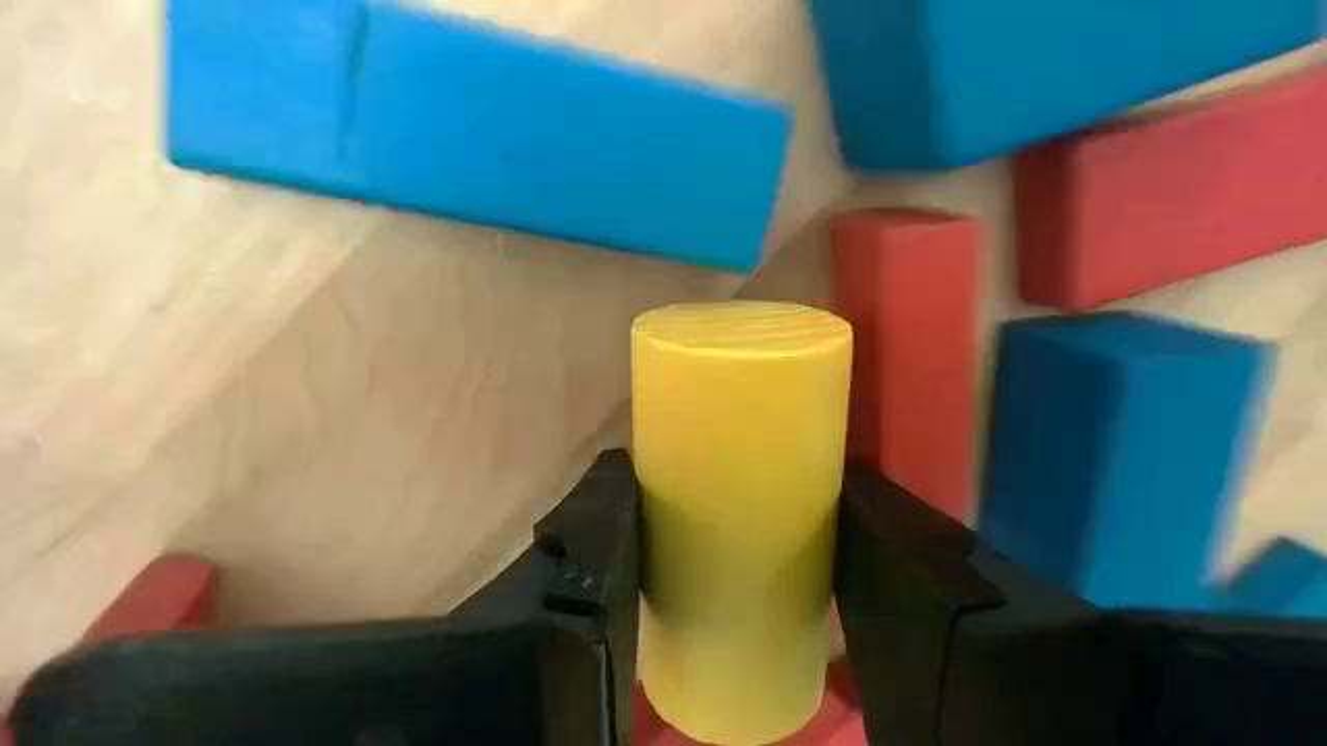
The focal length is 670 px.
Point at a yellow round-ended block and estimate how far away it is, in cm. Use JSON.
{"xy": [739, 361], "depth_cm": 7.7}
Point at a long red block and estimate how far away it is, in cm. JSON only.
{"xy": [1164, 197], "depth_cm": 11.0}
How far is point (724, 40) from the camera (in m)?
0.10
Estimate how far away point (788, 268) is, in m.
0.12
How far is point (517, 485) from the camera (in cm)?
11.7
